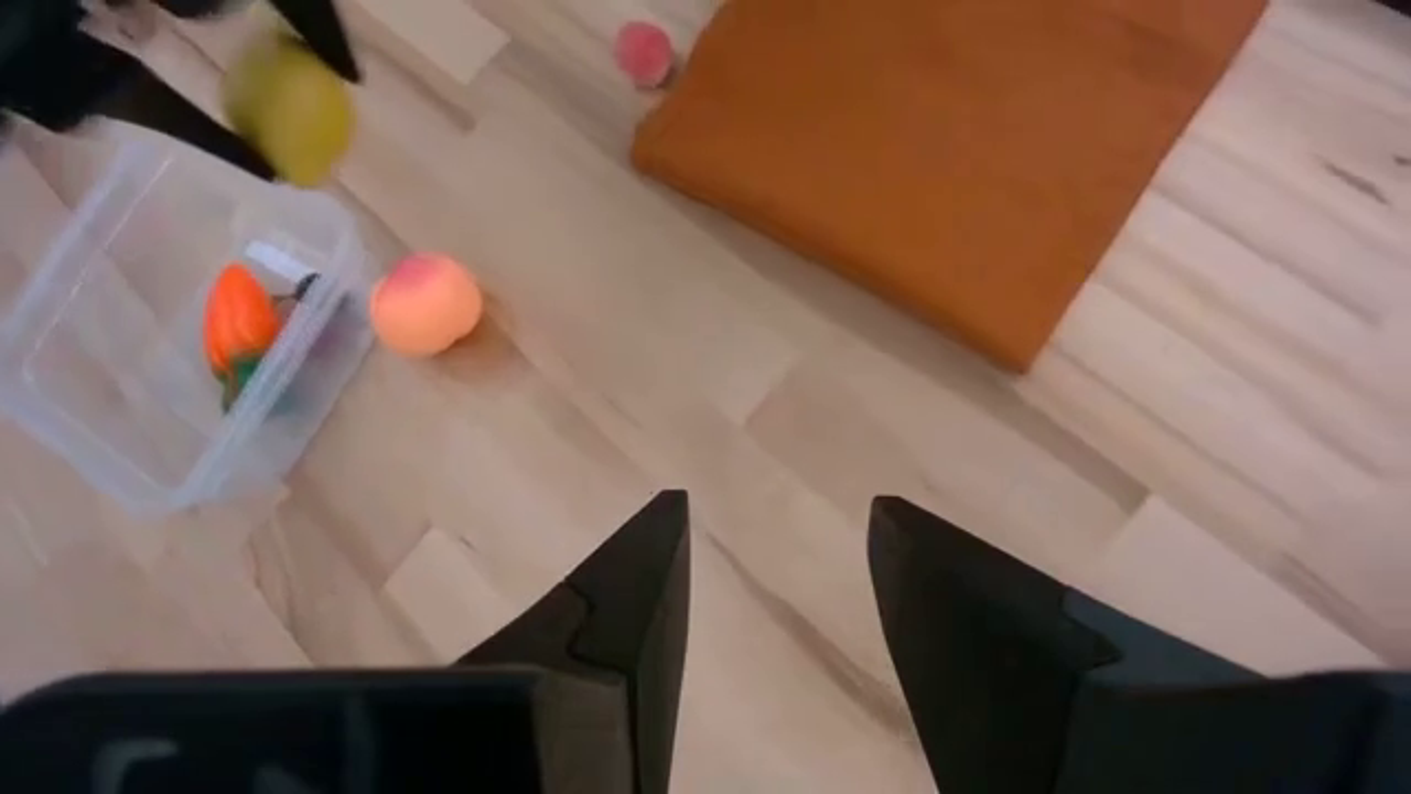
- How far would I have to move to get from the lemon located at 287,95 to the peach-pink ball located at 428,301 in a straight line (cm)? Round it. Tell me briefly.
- Approximately 11 cm.
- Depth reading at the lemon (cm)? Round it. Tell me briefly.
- I'd say 25 cm.
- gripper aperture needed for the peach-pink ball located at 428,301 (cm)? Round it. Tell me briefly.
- 5 cm
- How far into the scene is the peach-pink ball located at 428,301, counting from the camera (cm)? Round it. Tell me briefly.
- Looks like 35 cm.
